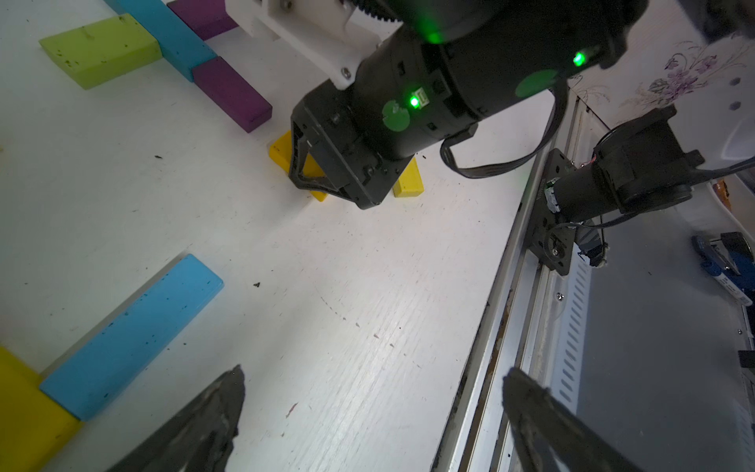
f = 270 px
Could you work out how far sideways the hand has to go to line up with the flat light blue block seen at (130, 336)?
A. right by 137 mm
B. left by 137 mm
B
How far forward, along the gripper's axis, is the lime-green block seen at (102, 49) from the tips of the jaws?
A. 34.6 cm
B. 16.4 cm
B
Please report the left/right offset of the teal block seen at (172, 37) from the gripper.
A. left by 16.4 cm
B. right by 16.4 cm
A
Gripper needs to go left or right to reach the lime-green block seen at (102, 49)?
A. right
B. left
B
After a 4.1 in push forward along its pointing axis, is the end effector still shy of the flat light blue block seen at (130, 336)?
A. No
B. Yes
A
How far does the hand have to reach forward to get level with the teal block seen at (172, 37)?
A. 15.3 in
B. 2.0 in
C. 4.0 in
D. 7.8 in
D
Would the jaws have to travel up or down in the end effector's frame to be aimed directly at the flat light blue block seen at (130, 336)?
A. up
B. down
B
